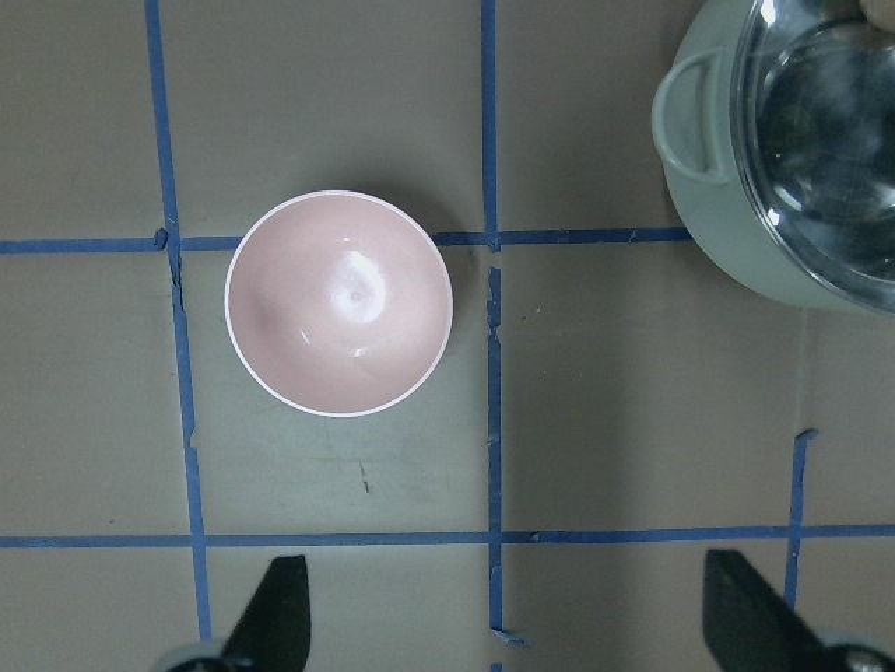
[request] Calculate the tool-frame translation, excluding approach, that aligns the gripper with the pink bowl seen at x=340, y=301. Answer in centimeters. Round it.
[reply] 10 centimeters left, then 5 centimeters up.
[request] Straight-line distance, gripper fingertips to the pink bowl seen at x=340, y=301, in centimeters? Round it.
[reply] 35 centimeters.
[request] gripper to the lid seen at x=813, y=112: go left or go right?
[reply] Right.
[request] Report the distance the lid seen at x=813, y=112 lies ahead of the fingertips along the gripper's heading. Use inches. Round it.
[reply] 11 inches.
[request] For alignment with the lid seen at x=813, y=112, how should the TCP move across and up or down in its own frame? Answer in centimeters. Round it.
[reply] 22 centimeters right, then 17 centimeters up.
